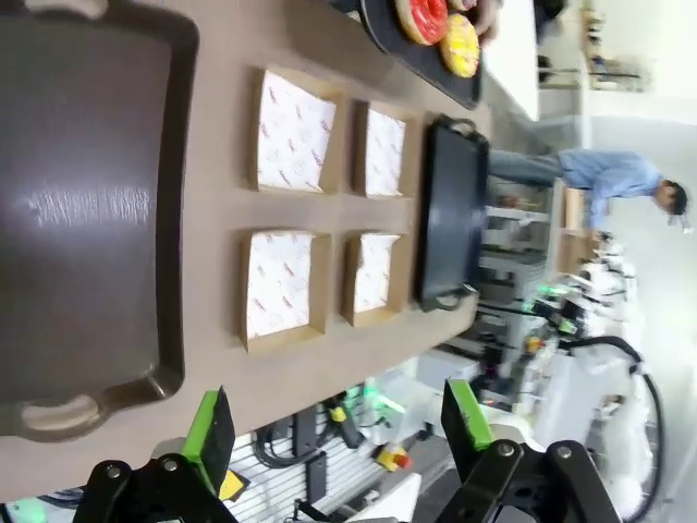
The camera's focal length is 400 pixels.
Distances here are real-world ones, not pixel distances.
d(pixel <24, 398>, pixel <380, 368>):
0.585 m
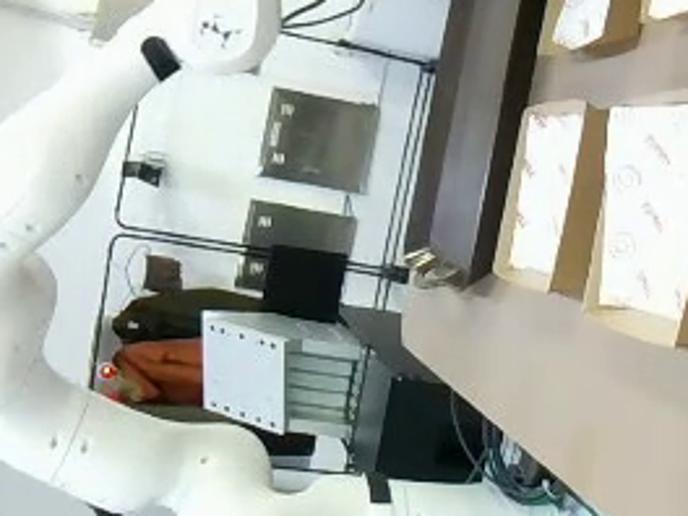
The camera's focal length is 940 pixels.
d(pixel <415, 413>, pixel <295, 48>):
2.925 m
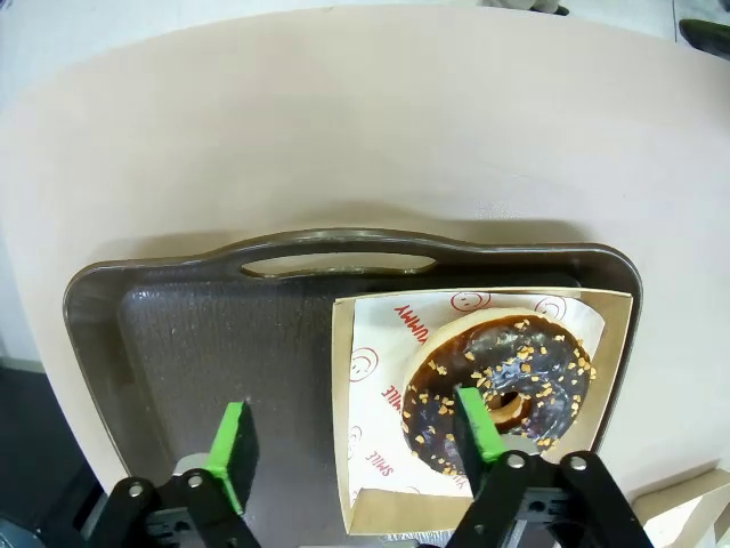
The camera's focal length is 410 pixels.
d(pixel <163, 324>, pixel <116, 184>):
0.077 m
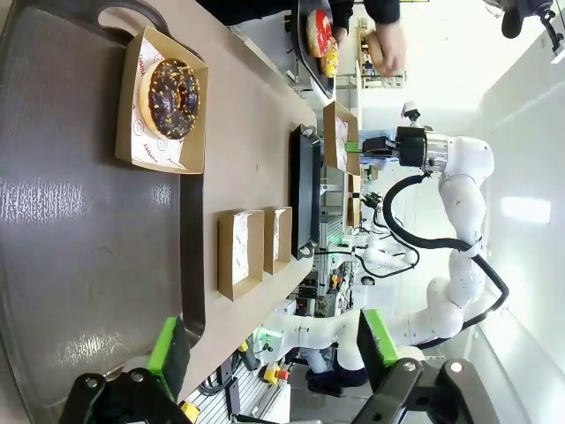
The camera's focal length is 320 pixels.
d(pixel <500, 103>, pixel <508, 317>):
2.391 m
